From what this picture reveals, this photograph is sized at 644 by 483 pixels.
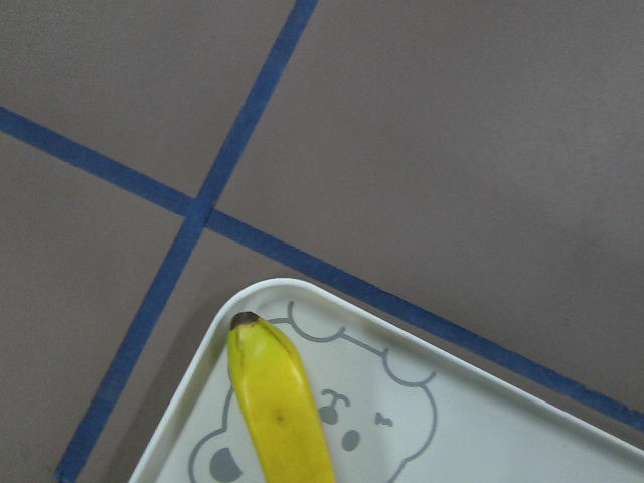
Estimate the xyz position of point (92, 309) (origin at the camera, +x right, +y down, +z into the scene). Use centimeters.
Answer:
(-10.4, 2.9, 21.1)

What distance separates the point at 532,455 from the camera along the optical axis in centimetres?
25.2

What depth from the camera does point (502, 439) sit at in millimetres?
249

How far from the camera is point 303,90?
234 mm

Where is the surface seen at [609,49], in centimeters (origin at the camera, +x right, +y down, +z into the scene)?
(16.7, -11.3, 27.1)

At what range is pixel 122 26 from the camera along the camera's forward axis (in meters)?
0.217

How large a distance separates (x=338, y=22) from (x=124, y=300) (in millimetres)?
172

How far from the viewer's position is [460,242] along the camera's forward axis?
0.249 metres

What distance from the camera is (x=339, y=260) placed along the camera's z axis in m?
0.235

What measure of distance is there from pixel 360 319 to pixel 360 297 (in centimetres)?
1.1

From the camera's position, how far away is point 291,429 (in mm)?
192

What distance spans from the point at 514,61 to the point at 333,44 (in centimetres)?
10.3

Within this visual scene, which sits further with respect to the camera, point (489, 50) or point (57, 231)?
point (489, 50)

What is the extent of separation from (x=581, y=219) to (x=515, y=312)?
6.6cm

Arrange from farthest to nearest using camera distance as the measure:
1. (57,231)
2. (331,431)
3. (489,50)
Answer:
(489,50), (331,431), (57,231)

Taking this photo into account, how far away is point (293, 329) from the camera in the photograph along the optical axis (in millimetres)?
227

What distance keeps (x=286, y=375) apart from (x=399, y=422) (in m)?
0.079

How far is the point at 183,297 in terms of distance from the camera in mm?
219

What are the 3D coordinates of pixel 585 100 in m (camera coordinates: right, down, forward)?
(0.150, -0.082, 0.267)

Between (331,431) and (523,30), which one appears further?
(523,30)

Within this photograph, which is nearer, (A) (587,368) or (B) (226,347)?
(B) (226,347)

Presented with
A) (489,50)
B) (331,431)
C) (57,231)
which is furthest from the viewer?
(489,50)
